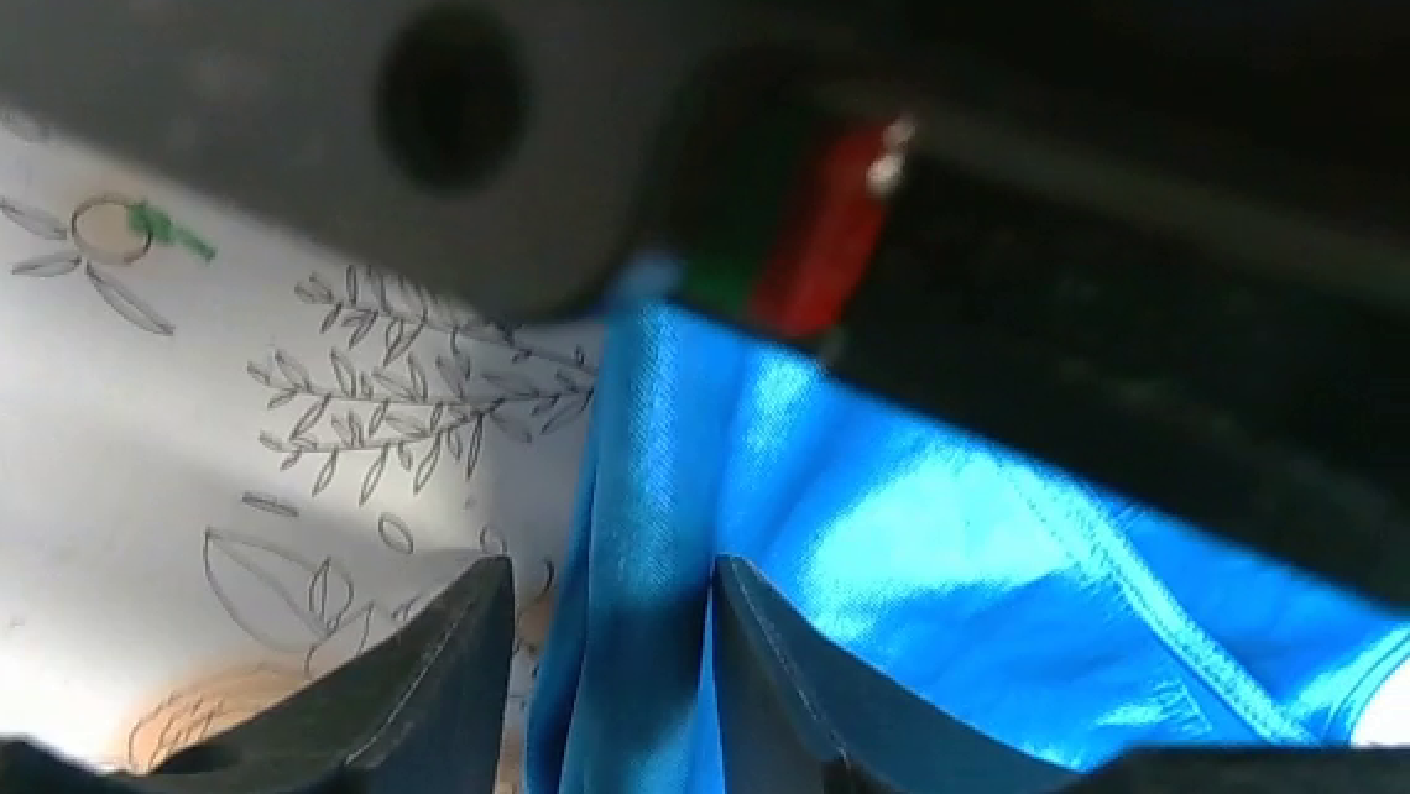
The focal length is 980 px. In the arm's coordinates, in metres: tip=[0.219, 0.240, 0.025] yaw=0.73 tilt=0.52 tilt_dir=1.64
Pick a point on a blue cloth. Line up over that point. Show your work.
Blue cloth: at (1072, 622)
Going straight down, the gripper lands at: (610, 578)
Gap right in the image ≈ 0.104 m
Gap up in the image ≈ -0.038 m
Image right, in the arm's axes = (cos(yaw), sin(yaw)) = (cos(0.73), sin(0.73)) = (0.745, 0.667)
Image up, in the arm's axes = (-sin(yaw), cos(yaw)) = (-0.667, 0.745)
Move = gap right × image right + gap up × image up = 0.104 × (0.745, 0.667) + (-0.038) × (-0.667, 0.745) = (0.103, 0.041) m
Target = tip + move = (0.219, 0.240) + (0.103, 0.041) = (0.322, 0.281) m
Distance to move = √(0.103² + 0.041²) = 0.111 m
Lined up before moving (within 0.02 m)? 0.111 ≥ 0.02, so no
